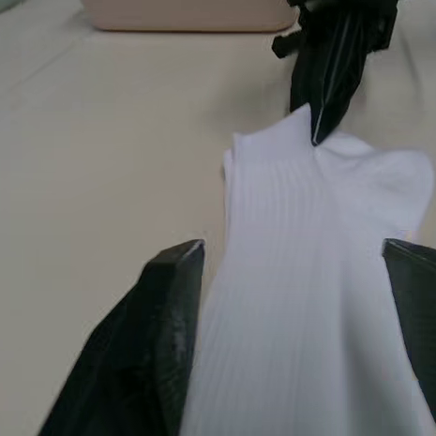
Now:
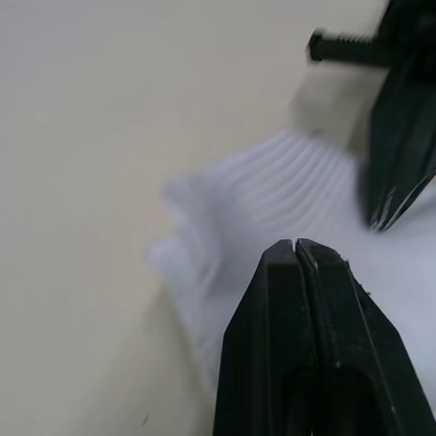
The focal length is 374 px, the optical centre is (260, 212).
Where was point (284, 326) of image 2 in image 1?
on the gripper
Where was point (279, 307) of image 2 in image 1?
on the gripper
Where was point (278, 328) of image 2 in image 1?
on the gripper
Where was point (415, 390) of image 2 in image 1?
on the gripper
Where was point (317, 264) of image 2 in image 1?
on the gripper
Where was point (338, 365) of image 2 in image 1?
on the gripper
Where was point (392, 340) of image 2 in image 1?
on the gripper
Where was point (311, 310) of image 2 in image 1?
on the gripper
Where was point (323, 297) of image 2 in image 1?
on the gripper
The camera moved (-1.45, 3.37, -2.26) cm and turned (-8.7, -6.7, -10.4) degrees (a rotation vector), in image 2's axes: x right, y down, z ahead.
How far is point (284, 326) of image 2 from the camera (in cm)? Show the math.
Match in image 1: it moves with the camera, so can't triangulate
Depth ≈ 6.2 cm
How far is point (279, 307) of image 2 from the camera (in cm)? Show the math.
Match in image 1: it moves with the camera, so can't triangulate
Depth ≈ 6.5 cm
